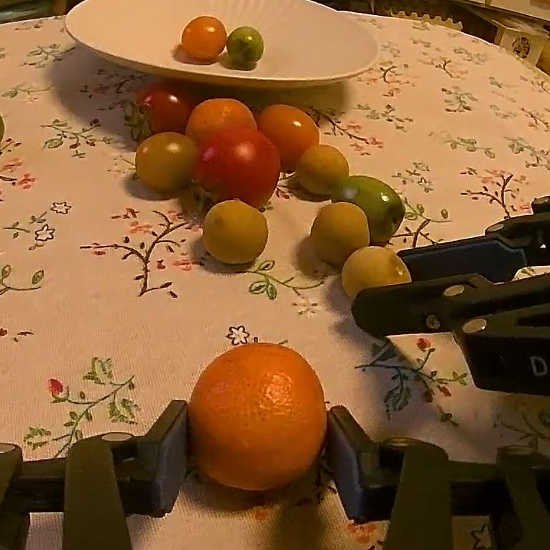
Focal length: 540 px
Q1. With two side-by-side cameras at this spot, which would have the smaller pixel offset between views: the smaller orange-red round fruit at <287, 126> or the orange fruit at <256, 402>? Answer in JSON.
A1. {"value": "the smaller orange-red round fruit"}

Q2. Of the statements the smaller orange-red round fruit at <287, 126> is nearer or the orange fruit at <256, 402> is nearer, regarding closeness to the lens, which one holds? Answer in JSON.
A2. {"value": "the orange fruit is nearer"}

